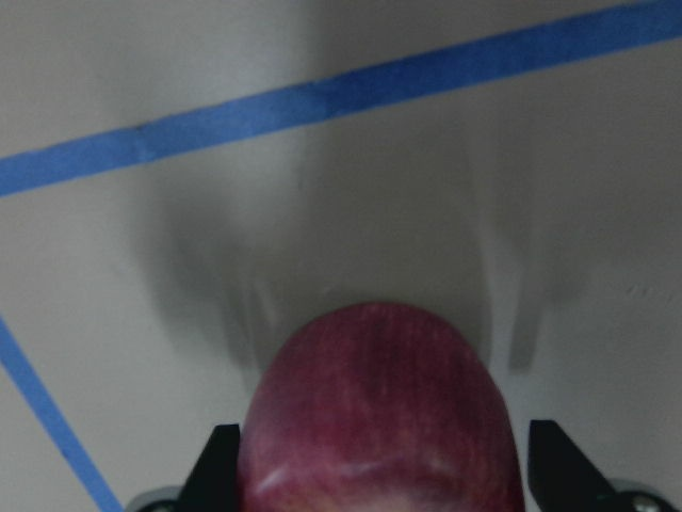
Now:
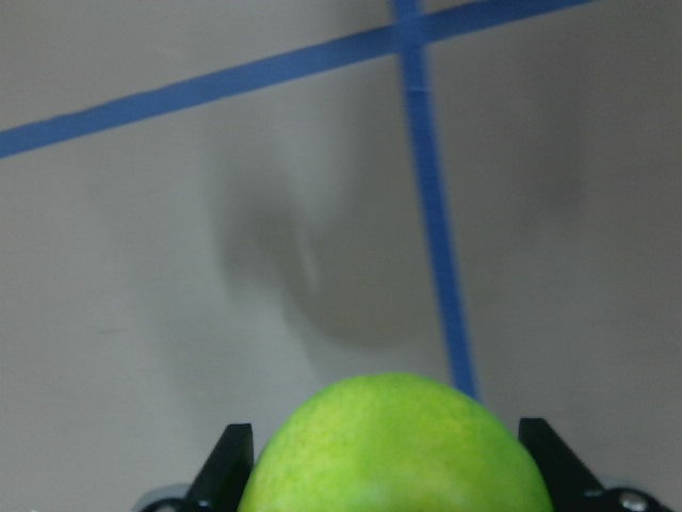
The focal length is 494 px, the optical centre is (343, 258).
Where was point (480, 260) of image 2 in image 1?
out of view
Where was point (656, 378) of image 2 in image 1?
out of view
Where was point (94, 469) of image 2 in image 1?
out of view
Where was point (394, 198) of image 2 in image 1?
out of view
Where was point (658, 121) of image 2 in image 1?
out of view
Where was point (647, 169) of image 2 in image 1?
out of view
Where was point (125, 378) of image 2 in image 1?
out of view
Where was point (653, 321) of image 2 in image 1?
out of view
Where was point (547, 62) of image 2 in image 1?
out of view
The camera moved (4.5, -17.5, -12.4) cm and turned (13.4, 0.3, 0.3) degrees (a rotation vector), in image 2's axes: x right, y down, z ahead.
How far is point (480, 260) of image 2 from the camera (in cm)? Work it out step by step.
Same point in image 1: out of view, so can't triangulate
Depth by eye ≈ 20.6 cm
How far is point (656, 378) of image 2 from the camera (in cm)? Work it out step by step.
Same point in image 1: out of view, so can't triangulate
Depth by eye ≈ 21.8 cm
